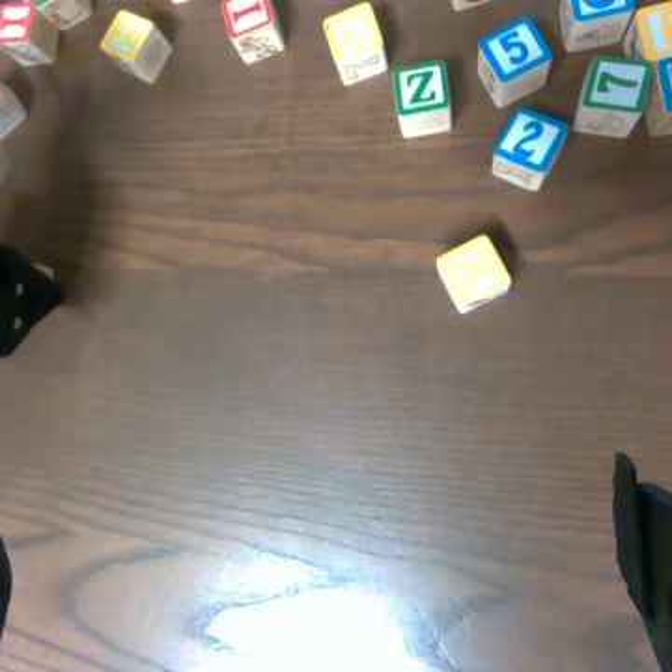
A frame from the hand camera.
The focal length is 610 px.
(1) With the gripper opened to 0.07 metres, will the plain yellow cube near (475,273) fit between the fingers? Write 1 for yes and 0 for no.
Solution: 1
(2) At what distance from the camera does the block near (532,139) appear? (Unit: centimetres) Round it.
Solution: roughly 32 centimetres
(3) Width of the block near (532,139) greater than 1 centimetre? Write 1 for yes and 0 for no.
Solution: 1
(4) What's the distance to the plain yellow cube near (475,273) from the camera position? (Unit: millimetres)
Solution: roughly 325 millimetres
